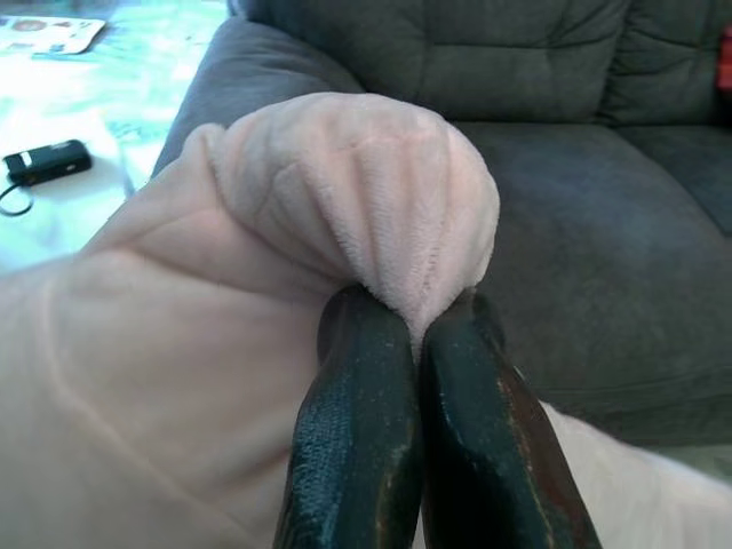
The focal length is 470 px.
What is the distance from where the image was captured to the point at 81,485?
0.347 ft

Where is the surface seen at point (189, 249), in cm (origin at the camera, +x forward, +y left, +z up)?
(11.4, 4.5, 0.5)

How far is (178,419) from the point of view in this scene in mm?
108

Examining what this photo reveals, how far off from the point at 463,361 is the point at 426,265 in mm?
19

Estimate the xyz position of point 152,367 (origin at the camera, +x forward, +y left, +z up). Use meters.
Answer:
(0.110, 0.053, -0.023)

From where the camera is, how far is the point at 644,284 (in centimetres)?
55.5

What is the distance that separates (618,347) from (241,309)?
52.1 centimetres

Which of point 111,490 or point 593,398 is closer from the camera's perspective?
point 111,490

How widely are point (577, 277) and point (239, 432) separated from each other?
521 mm

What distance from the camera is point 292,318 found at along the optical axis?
11.0 centimetres

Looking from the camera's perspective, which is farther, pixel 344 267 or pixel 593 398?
pixel 593 398

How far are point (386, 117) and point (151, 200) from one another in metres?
0.07

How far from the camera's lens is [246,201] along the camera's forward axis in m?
0.10

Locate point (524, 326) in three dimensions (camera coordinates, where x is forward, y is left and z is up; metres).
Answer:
(0.513, -0.170, -0.061)

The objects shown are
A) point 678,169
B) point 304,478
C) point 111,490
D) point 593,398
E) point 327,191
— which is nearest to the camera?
point 304,478

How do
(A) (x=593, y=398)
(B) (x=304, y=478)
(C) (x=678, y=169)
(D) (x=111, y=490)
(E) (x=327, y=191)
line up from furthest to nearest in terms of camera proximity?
(C) (x=678, y=169)
(A) (x=593, y=398)
(D) (x=111, y=490)
(E) (x=327, y=191)
(B) (x=304, y=478)

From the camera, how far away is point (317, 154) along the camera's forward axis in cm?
8.6

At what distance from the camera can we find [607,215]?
24.47 inches

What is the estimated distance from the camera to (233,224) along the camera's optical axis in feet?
0.36

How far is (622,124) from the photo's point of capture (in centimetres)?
90.6

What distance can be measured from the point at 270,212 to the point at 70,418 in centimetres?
7.1

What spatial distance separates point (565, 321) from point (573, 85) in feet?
1.77

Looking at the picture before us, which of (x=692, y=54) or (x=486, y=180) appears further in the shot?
(x=692, y=54)
